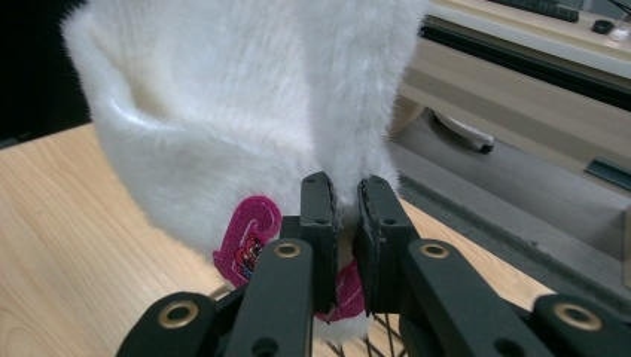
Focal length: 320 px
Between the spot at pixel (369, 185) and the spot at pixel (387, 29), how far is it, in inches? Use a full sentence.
A string stretched from the spot at pixel (387, 29) to the spot at pixel (369, 185) would measure 1.8 in.
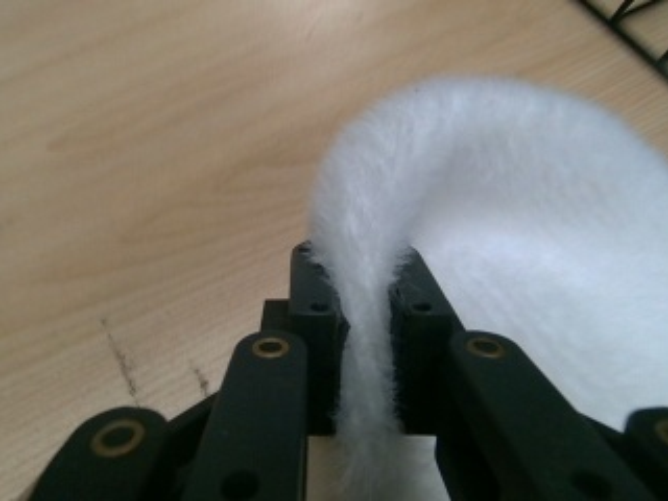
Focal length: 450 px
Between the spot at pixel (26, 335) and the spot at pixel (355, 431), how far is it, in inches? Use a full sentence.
A string stretched from the spot at pixel (355, 431) to the spot at pixel (26, 335) would measure 4.9 in.
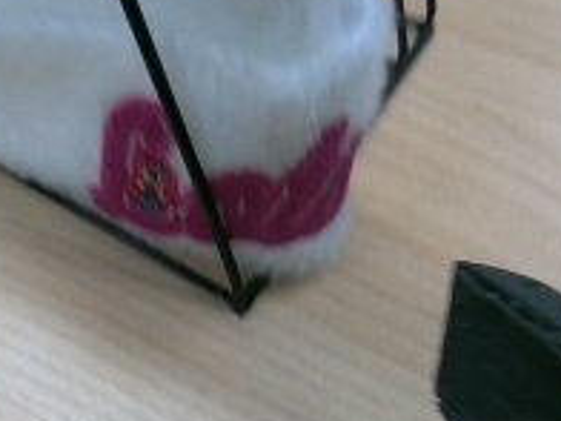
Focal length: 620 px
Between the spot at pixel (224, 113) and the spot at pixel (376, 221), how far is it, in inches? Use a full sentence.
A string stretched from the spot at pixel (376, 221) to the spot at pixel (224, 113) would measure 3.3 in.
